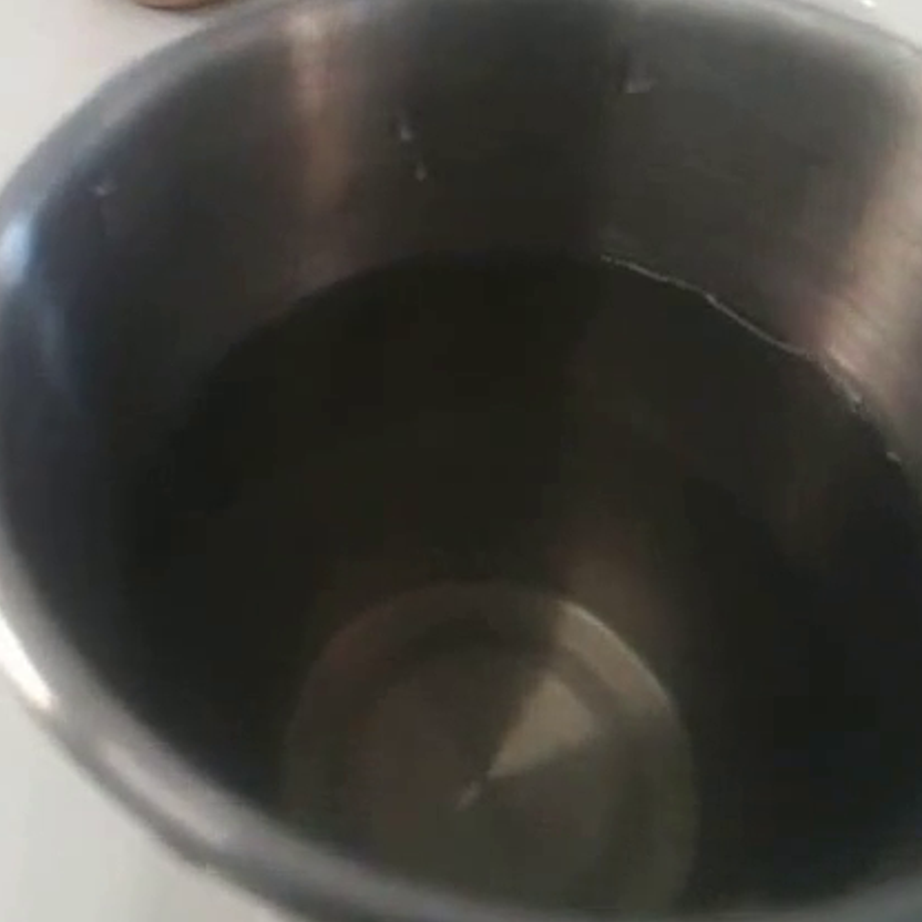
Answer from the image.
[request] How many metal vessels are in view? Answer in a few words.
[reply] One metal vessel
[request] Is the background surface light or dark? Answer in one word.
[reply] Light
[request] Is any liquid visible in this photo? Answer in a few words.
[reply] Yes, there is liquid
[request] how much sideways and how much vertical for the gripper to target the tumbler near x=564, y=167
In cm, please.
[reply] 1.8 to the right and 5.0 up
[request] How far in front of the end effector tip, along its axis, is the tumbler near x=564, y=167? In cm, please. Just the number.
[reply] 1.7
